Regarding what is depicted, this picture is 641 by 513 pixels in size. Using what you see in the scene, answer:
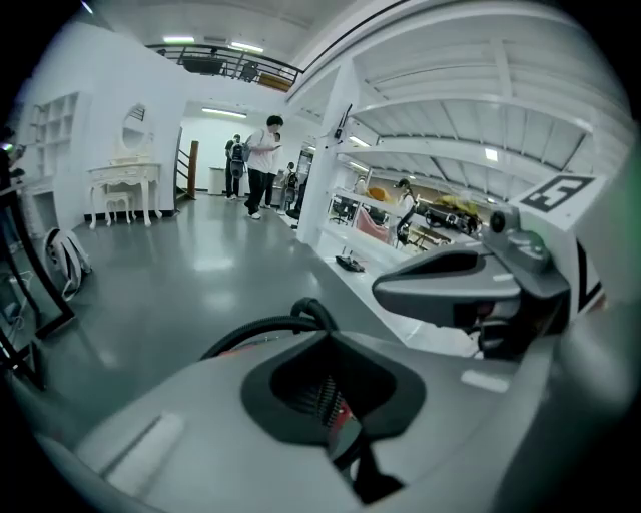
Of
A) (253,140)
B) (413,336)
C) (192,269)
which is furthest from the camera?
(253,140)

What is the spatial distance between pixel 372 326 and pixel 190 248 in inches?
66.40

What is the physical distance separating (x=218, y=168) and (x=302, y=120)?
257.4cm

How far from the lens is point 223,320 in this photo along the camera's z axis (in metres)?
0.701

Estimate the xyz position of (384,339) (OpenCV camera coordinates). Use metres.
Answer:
(0.380, 0.533, 0.871)

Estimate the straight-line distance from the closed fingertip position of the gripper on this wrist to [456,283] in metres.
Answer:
0.093

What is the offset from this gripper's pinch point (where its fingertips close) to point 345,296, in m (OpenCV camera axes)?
(0.155, 0.269, 1.095)

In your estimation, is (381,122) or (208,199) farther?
(208,199)

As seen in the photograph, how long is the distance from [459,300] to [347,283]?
1.513 metres

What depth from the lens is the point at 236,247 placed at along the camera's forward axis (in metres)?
1.413

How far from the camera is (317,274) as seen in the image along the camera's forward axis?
1.393 metres

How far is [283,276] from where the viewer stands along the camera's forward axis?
1.227 meters

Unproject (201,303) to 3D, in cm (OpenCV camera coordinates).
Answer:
(-73.5, 27.8, 73.6)

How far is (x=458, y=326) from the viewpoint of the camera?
0.081m

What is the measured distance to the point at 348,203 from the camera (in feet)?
16.432

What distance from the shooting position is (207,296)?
2.610 feet

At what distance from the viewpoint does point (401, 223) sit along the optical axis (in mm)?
873

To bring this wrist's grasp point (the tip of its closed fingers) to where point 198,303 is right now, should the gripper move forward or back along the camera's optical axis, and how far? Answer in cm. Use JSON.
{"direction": "forward", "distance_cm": 61.7}

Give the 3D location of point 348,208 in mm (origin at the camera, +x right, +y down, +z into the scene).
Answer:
(790, -1644, 5044)

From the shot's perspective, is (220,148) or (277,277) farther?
(220,148)

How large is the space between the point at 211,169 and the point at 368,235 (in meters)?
4.157

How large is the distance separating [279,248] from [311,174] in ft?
3.032

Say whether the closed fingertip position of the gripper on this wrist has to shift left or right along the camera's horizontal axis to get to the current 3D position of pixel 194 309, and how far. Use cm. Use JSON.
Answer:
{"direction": "left", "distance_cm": 75.1}

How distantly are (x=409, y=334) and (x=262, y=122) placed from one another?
18.685 ft

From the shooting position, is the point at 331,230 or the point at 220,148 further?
the point at 220,148

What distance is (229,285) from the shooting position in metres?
0.947

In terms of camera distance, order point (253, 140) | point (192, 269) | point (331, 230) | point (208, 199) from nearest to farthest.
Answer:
point (192, 269)
point (331, 230)
point (253, 140)
point (208, 199)
